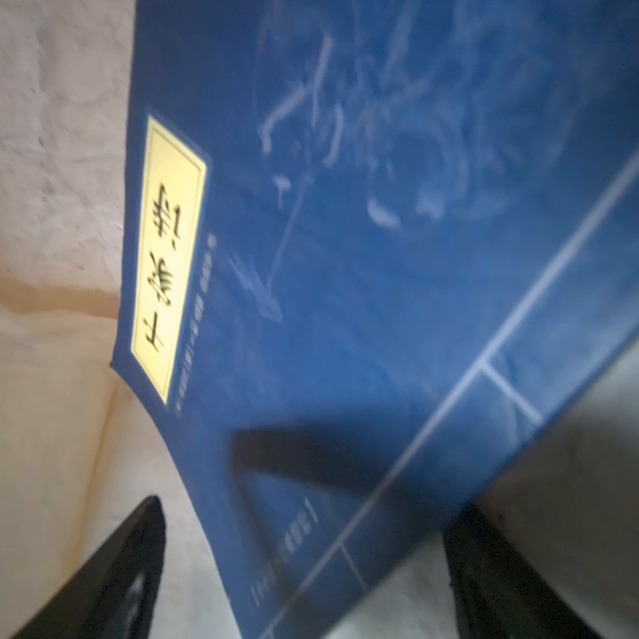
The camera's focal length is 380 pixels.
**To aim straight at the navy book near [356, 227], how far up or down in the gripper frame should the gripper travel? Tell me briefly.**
Move 69 millimeters up.

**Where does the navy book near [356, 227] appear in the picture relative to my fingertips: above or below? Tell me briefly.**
In the picture, the navy book near [356, 227] is above the fingertips.

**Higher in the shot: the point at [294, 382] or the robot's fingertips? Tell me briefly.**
The point at [294, 382] is higher in the shot.

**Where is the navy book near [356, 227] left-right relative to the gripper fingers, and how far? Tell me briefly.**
9 millimeters right, roughly.

